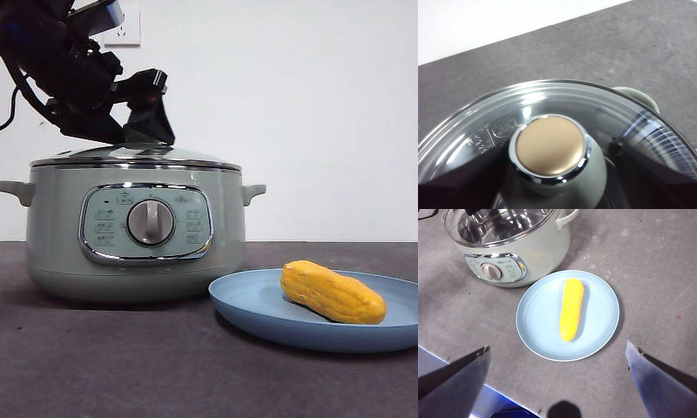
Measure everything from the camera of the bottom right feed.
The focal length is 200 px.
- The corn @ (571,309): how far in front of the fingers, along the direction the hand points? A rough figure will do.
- 22 centimeters
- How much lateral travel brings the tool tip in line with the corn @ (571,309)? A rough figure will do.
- right by 2 centimeters
